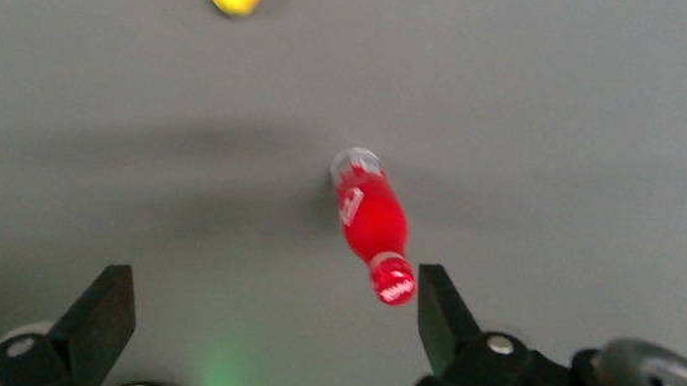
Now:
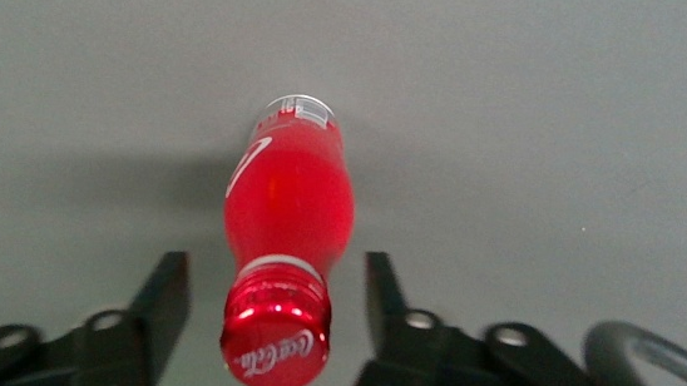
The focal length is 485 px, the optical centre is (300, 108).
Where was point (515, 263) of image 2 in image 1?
[492, 235]
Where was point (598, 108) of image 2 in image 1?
[535, 140]
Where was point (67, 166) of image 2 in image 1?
[218, 201]
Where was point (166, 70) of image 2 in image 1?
[276, 141]
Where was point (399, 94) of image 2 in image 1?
[416, 143]
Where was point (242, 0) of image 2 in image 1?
[321, 98]
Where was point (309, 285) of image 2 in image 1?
[403, 264]
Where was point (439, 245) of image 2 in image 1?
[445, 228]
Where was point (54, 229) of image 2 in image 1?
[211, 240]
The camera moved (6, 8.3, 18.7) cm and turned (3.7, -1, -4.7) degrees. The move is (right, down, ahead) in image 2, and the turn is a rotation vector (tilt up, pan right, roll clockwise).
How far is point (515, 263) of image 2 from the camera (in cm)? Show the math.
In image 1: (492, 235)
Lens distortion: small
With the camera's turn undone = (492, 235) rotated by (-3.7, 1, 4.7) degrees = (493, 286)
Disparity in y = 286 - 263 = 23 px
Pixels from centre = 286 - 108 = 178 px
Depth = (focal length × move down - pixels from centre × move ahead) / disparity = (485 × 8.3 - 178 × 18.7) / 23 = (4025.5 - 3328.6) / 23 = 696.9 / 23 = 30.3 cm
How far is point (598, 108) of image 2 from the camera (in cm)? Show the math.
In image 1: (535, 140)
Lens distortion: small
With the camera's turn undone = (535, 140) rotated by (-3.7, 1, 4.7) degrees = (543, 192)
Disparity in y = 192 - 108 = 84 px
Pixels from centre = 192 - 108 = 84 px
Depth = (focal length × move down - pixels from centre × move ahead) / disparity = (485 × 8.3 - 84 × 18.7) / 84 = (4025.5 - 1570.8) / 84 = 2454.7 / 84 = 29.2 cm
